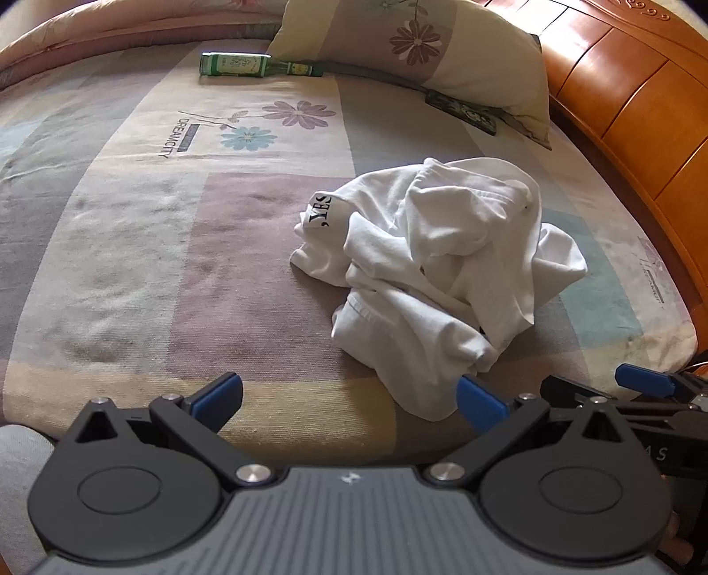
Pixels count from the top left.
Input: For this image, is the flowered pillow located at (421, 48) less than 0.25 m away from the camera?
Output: No.
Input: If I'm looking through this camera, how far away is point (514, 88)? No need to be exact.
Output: Around 0.57 m.
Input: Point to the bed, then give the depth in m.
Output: (132, 248), 0.25 m
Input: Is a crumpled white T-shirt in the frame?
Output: Yes.
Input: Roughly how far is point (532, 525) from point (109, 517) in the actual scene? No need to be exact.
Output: Around 0.08 m.
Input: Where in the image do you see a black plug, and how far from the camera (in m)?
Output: No black plug in view, so I can't say.
